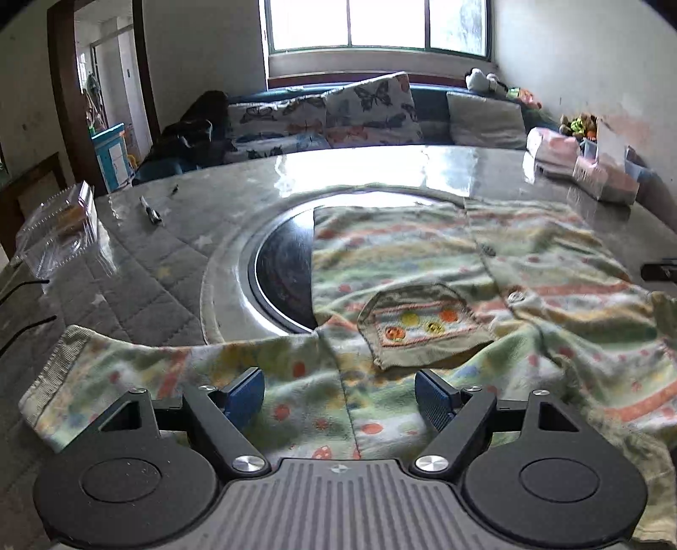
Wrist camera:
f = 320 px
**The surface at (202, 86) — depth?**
1.54m

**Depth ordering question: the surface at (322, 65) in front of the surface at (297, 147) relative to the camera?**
nope

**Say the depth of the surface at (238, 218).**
0.34m

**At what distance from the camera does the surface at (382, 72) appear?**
2.05m

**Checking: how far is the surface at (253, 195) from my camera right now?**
0.39m

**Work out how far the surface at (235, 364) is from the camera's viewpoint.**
0.19m

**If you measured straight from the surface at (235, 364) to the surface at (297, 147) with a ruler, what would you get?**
1.61m

